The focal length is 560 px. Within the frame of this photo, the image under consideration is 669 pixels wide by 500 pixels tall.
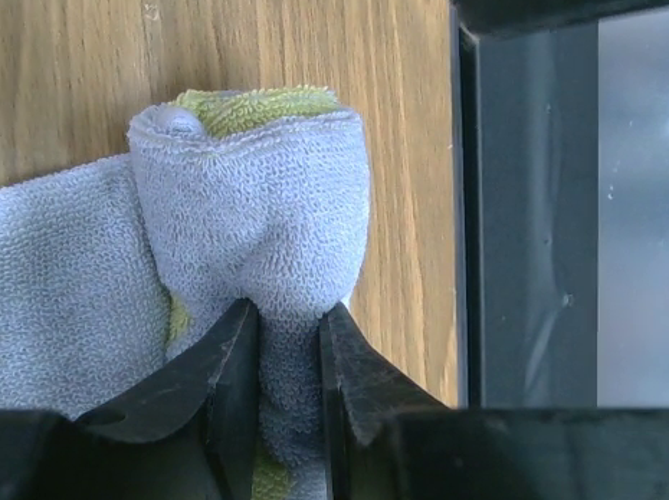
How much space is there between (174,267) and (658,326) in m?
0.437

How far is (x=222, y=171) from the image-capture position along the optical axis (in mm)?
117

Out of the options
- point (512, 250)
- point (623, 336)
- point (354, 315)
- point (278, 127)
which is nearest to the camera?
point (278, 127)

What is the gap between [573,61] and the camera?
1.060 ft

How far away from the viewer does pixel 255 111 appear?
127 mm

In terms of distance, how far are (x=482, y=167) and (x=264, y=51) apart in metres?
0.131

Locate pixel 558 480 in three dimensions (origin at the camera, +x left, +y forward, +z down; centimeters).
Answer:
(-1.3, 3.2, 1.3)

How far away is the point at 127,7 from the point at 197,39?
0.021m

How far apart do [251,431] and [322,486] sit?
40 millimetres

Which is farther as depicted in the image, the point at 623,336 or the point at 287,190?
the point at 623,336

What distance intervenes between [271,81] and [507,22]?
87mm

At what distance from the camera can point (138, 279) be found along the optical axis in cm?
14.4

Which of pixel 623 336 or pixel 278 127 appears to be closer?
pixel 278 127

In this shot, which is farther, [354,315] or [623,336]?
[623,336]

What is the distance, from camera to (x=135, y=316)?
14.4 cm

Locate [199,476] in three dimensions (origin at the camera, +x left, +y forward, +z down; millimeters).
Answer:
(15, 60, 24)

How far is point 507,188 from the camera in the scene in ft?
0.923

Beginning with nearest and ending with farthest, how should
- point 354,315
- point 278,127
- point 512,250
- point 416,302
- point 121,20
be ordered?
1. point 278,127
2. point 121,20
3. point 354,315
4. point 416,302
5. point 512,250

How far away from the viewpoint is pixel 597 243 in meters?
0.361

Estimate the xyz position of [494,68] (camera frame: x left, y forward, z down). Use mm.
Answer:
(-75, 268, -86)

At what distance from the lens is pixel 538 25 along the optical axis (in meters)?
0.108

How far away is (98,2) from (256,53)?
0.050m

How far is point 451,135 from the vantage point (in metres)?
0.247
